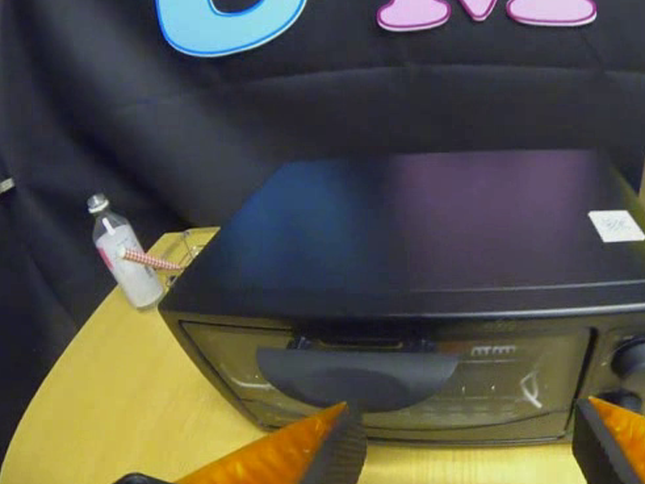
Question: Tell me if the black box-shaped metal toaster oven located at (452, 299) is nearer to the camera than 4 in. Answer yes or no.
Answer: No

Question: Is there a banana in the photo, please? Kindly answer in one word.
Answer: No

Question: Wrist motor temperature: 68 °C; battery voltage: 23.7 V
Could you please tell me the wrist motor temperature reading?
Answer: The wrist motor temperature reading is 68 °C.

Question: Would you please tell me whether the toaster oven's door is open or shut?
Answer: The toaster oven's door is shut.

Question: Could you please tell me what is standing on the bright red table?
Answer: The table is actually a light yellowish wood colour, and a toaster oven and a bottle are standing on it.

